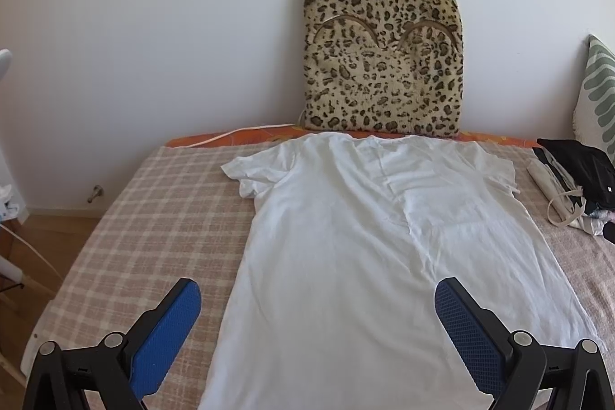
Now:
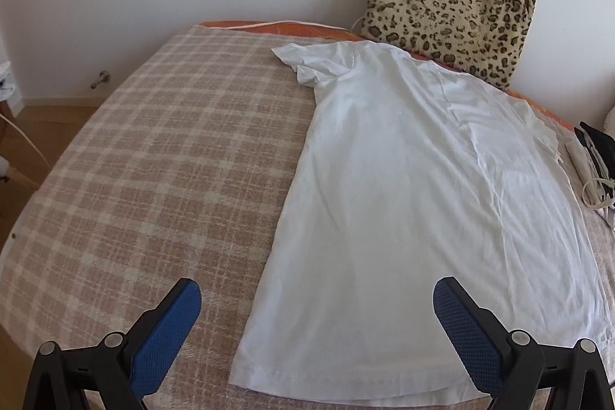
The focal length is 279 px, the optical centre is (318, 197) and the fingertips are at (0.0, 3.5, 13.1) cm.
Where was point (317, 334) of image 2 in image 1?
[253, 403]
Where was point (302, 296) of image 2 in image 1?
[241, 376]
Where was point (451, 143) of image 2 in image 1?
[380, 221]
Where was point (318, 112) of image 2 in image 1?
[254, 224]
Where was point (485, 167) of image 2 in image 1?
[420, 234]
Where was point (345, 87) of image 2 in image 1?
[280, 193]
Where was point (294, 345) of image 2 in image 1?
out of view
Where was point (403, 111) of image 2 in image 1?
[336, 201]
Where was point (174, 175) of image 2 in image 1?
[150, 291]
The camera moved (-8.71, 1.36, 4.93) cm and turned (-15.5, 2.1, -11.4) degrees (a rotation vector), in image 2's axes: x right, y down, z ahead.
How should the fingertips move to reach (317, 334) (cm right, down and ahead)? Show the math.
In image 1: (253, 403)
Lens distortion: too large to triangulate
Depth ≈ 16.4 cm
Right of the camera ≈ -0.1 cm
Down from the camera ≈ 8.8 cm
From the fingertips = (right, down, depth) − fingertips = (-0.1, 8.8, 16.4) − (0.0, 3.5, 13.1) = (-0.1, 5.3, 3.3) cm
Between the fingers? no
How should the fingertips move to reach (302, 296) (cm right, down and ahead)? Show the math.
In image 1: (241, 376)
Lens distortion: too large to triangulate
Depth ≈ 17.8 cm
Right of the camera ≈ -1.1 cm
Down from the camera ≈ 6.6 cm
From the fingertips = (right, down, depth) − fingertips = (-1.1, 6.6, 17.8) − (0.0, 3.5, 13.1) = (-1.1, 3.1, 4.7) cm
Between the fingers? no
